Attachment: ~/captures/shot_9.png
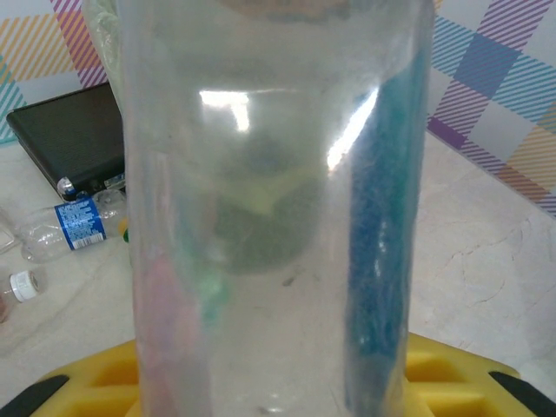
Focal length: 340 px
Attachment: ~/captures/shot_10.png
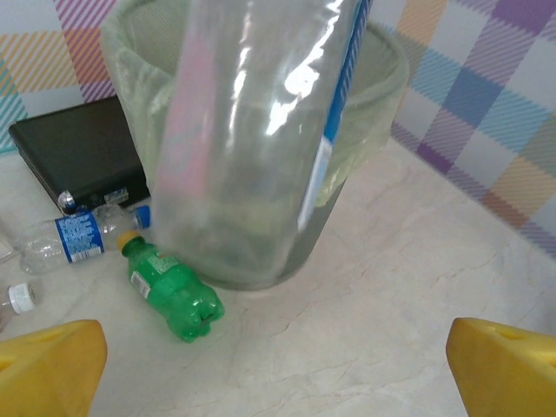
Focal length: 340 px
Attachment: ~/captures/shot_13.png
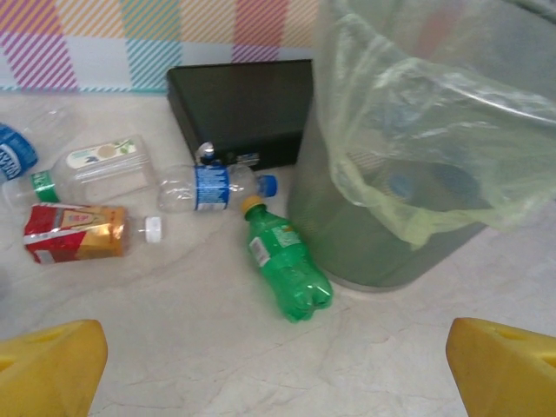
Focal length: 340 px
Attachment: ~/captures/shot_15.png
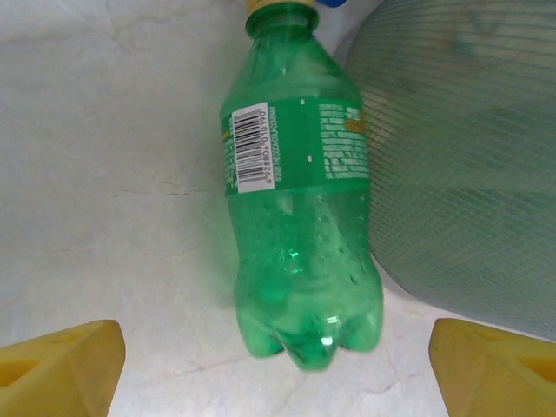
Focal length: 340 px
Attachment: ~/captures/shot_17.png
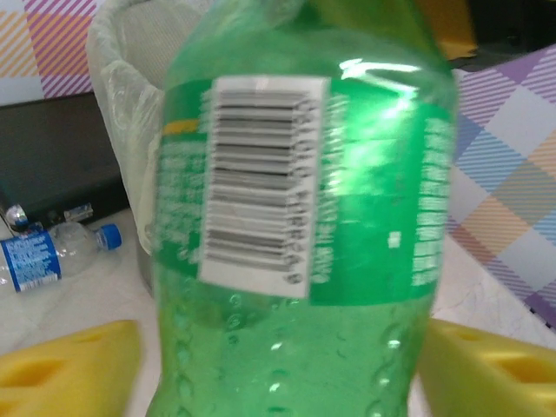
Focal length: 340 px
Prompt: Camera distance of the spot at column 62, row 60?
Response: The camera is separated from the spot at column 62, row 60 by 50.5 cm.

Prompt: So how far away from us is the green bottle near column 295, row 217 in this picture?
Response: The distance between the lens and the green bottle near column 295, row 217 is 6.5 cm.

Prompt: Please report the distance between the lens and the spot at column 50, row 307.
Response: From the viewpoint of this photo, the spot at column 50, row 307 is 36.2 cm away.

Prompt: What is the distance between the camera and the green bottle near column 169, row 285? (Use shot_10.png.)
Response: The camera is separated from the green bottle near column 169, row 285 by 37.5 cm.

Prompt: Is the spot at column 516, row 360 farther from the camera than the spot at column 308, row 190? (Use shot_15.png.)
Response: No

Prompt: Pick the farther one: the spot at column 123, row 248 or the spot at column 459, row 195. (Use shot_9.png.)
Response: Looking at the spot at column 123, row 248 and the spot at column 459, row 195, the one further back is the spot at column 459, row 195.

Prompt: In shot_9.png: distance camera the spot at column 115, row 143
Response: From where the picture was taken, the spot at column 115, row 143 is about 46.4 cm away.

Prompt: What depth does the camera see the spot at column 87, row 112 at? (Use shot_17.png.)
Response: The camera sees the spot at column 87, row 112 at a depth of 49.0 cm.

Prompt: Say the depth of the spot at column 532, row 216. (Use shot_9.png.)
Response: Along the camera's viewing axis, the spot at column 532, row 216 is 53.9 cm out.

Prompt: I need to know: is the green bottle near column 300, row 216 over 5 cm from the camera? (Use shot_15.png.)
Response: Yes

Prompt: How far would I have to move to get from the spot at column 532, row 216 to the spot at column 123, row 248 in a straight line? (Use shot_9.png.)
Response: As the crow flies, the spot at column 532, row 216 to the spot at column 123, row 248 is 61.5 cm.

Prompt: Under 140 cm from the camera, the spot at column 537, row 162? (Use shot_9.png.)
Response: Yes

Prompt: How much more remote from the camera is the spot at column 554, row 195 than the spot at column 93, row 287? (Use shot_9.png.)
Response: The range offset of the spot at column 554, row 195 beyond the spot at column 93, row 287 is 20.3 cm.

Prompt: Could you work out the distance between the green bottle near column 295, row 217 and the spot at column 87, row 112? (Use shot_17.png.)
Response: The straight-line distance between the green bottle near column 295, row 217 and the spot at column 87, row 112 is 52.5 cm.

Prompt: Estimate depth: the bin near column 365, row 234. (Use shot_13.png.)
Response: Seen from the camera, the bin near column 365, row 234 lies at a depth of 33.3 cm.

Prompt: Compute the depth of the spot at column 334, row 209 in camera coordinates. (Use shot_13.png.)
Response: The spot at column 334, row 209 appears at a camera distance of 34.3 cm.

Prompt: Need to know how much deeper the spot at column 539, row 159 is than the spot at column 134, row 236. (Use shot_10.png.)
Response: Along the viewing axis, the spot at column 539, row 159 lies beyond the spot at column 134, row 236 by 17.3 cm.

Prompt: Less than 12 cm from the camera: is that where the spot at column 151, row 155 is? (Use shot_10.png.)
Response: No

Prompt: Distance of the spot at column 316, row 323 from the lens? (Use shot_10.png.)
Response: The scene depth at the spot at column 316, row 323 is 42.2 cm.

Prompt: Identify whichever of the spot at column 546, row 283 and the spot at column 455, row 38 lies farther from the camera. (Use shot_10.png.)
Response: Given the spot at column 546, row 283 and the spot at column 455, row 38, the farther one from the lens is the spot at column 455, row 38.

